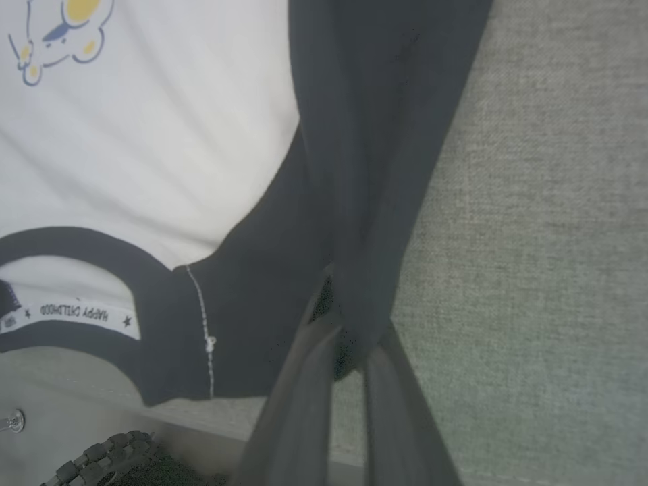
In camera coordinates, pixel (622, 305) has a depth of 90 mm.
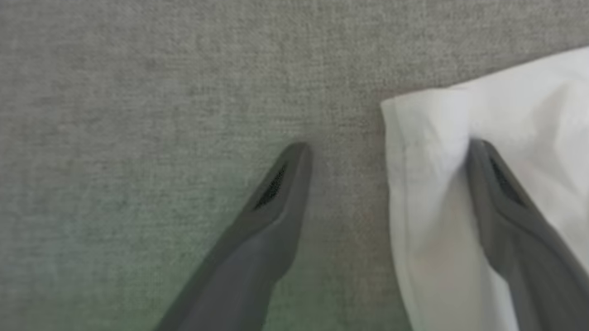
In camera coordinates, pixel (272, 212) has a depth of 84 mm.
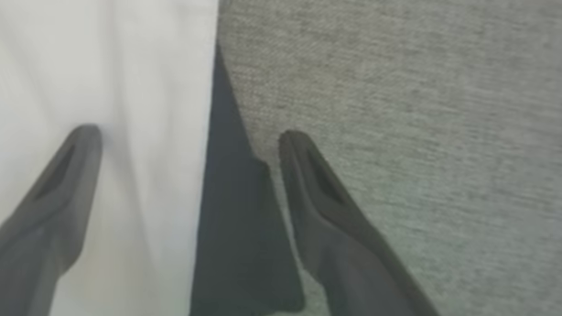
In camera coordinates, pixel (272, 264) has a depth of 120 mm.
